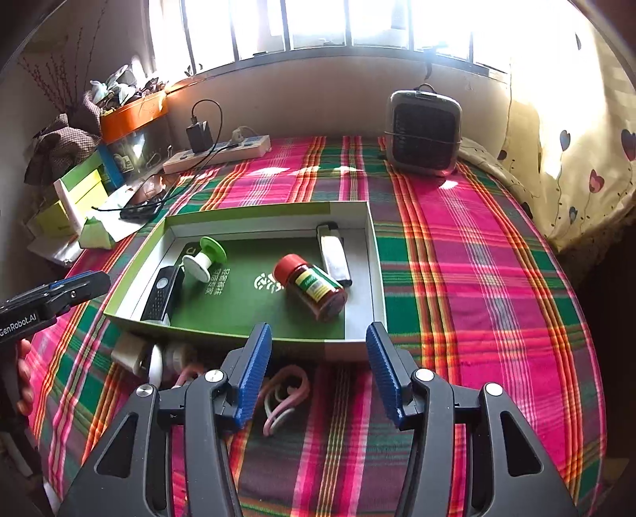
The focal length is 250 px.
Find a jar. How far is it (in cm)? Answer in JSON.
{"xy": [314, 288], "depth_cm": 17.0}
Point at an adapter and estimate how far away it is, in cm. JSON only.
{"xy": [130, 352], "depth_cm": 15.3}
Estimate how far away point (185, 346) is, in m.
0.154
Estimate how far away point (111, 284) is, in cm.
23.9
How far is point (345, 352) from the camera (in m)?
0.149
